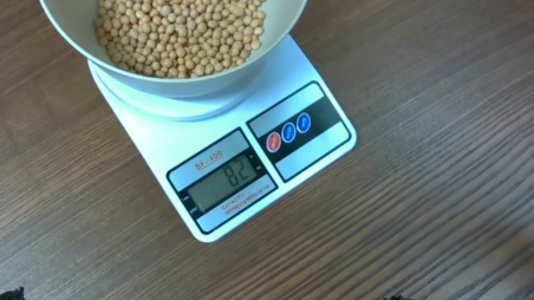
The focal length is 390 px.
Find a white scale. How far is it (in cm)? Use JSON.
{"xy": [232, 158], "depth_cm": 29.0}
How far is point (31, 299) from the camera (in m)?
0.286
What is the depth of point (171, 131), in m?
0.289
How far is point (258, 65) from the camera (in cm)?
24.7
